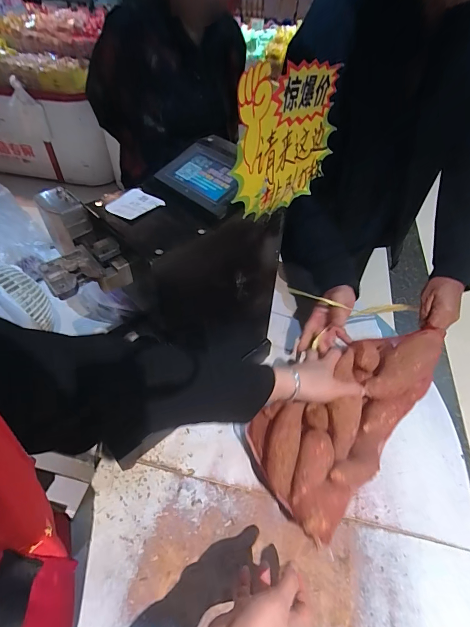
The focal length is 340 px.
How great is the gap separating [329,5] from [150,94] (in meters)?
0.63

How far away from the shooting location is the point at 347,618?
17.76 inches

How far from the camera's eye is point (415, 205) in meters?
0.80

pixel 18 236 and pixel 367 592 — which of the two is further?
pixel 18 236

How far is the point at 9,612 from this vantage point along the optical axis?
202mm

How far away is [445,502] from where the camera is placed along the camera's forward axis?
550 mm

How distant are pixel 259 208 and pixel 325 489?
1.280 ft

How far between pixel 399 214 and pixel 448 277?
23.7 cm

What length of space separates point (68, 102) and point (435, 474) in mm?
2834

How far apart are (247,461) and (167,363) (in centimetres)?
32.9

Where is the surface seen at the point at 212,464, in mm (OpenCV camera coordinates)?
(-39, 264, 586)

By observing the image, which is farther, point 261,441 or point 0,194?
point 0,194

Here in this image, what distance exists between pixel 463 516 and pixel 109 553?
553 millimetres

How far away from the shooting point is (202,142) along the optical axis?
0.49m

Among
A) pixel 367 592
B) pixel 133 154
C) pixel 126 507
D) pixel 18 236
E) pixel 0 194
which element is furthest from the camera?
pixel 133 154

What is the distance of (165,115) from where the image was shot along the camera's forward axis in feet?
3.56

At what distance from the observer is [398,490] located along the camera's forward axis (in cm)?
56.1

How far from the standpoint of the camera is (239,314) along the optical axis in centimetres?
68.1

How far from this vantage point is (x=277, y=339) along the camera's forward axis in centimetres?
75.1

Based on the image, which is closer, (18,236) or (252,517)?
(252,517)

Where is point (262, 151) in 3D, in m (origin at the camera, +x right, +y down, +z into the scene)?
(0.030, -0.173, 0.359)

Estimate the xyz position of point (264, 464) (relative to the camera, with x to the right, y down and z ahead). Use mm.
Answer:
(45, 232, 516)

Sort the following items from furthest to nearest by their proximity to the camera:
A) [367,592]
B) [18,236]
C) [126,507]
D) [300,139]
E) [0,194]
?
1. [18,236]
2. [0,194]
3. [126,507]
4. [367,592]
5. [300,139]
